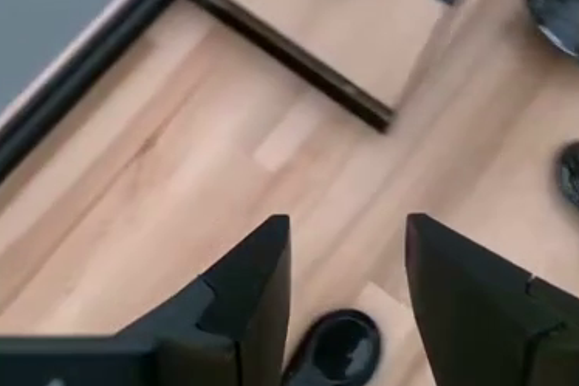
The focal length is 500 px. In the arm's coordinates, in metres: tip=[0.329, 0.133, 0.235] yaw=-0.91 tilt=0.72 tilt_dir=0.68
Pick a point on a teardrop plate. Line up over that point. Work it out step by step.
Teardrop plate: pixel (333, 358)
Going straight down, the gripper lands at: (328, 313)
Offset right in the image ≈ 0.003 m
Offset up in the image ≈ -0.027 m
Image right, in the arm's axes = (cos(yaw), sin(yaw)) = (cos(-0.91), sin(-0.91)) = (0.614, -0.790)
Image up, in the arm's axes = (-sin(yaw), cos(yaw)) = (0.790, 0.614)
Move = offset right · image right + offset up · image up = 0.003 · (0.614, -0.790) + (-0.027) · (0.790, 0.614) = (-0.019, -0.019) m
Goal = tip + move = (0.329, 0.133) + (-0.019, -0.019) = (0.310, 0.114) m
Distance to move = √((-0.019)² + (-0.019)²) = 0.027 m
Already lined up (within 0.02 m)? 0.027 ≥ 0.02, so no
